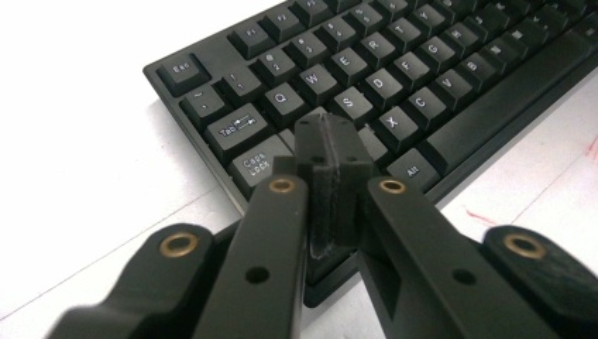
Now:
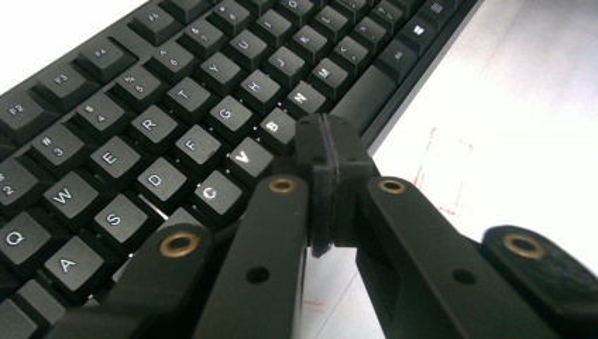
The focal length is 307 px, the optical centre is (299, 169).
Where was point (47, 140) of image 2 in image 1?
[301, 40]
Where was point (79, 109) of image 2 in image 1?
[323, 24]
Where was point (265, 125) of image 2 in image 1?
[466, 63]
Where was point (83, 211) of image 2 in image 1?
[326, 91]
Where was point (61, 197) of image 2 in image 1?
[311, 78]
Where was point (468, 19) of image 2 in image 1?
out of view
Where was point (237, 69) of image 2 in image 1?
[443, 19]
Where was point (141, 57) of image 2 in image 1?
out of view
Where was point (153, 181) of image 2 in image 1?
[377, 83]
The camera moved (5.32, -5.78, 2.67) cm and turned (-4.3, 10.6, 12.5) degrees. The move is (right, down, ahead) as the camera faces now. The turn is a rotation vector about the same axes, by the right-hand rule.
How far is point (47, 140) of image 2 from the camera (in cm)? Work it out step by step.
In image 1: (301, 40)
Lens distortion: small
With the camera's turn undone = (301, 40) rotated by (4.3, -10.6, -12.5) degrees = (210, 18)
Shift in x = 210 - 47 = 163 px
Pixels from centre = 210 - 299 = -89 px
Depth = (focal length × move right - pixels from centre × move ahead) / shift = (307 × 5.32 - (-89) × 2.67) / 163 = (1633.24 - (-237.63)) / 163 = 1870.87 / 163 = 11.5 cm
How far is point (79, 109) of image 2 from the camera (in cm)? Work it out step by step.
In image 1: (323, 24)
Lens distortion: small
With the camera's turn undone = (323, 24) rotated by (4.3, -10.6, -12.5) degrees = (230, -3)
Shift in x = 230 - 79 = 151 px
Pixels from centre = 230 - 299 = -69 px
Depth = (focal length × move right - pixels from centre × move ahead) / shift = (307 × 5.32 - (-69) × 2.67) / 151 = (1633.24 - (-184.23)) / 151 = 1817.47 / 151 = 12.0 cm
